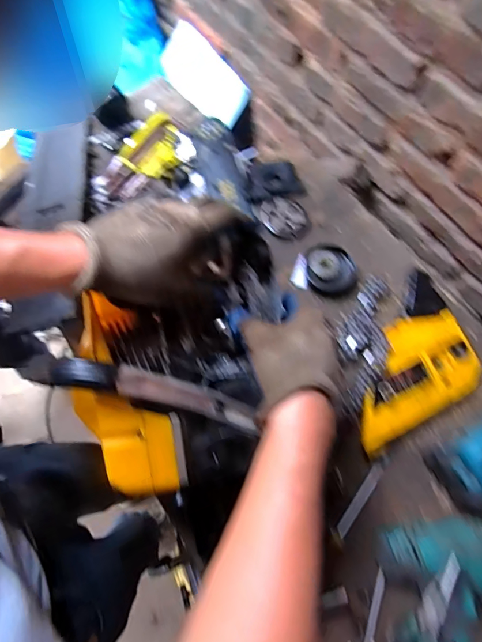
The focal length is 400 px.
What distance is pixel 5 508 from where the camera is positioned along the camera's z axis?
16.23 inches

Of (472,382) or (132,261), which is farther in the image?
(472,382)

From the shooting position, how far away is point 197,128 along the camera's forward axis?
2.225 ft

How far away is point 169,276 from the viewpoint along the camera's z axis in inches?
12.85

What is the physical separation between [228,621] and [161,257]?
0.244 m

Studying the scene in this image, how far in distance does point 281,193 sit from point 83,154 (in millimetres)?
347

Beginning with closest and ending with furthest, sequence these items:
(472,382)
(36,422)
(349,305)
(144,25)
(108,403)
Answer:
(108,403) < (472,382) < (349,305) < (144,25) < (36,422)

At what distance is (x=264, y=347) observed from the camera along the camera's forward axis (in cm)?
32.3

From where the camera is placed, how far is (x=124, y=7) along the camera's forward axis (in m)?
1.059

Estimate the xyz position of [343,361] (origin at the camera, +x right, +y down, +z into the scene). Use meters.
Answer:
(0.136, 0.054, 0.539)

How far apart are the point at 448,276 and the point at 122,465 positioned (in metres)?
0.712

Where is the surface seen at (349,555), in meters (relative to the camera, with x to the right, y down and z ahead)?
(0.122, 0.264, 0.461)

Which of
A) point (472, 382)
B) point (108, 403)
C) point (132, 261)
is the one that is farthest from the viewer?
point (472, 382)

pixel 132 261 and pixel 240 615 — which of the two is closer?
pixel 240 615

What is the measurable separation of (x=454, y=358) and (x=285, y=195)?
13.19 inches

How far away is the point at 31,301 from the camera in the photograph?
52.3cm

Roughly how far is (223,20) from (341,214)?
2.085 feet

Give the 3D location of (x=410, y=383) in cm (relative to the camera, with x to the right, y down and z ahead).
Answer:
(20.9, 7.7, 50.3)

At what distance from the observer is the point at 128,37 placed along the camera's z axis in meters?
1.094

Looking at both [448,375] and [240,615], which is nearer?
[240,615]

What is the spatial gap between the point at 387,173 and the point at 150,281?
0.617 m

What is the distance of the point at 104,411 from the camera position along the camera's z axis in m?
0.351

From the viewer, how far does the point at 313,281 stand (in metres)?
0.566
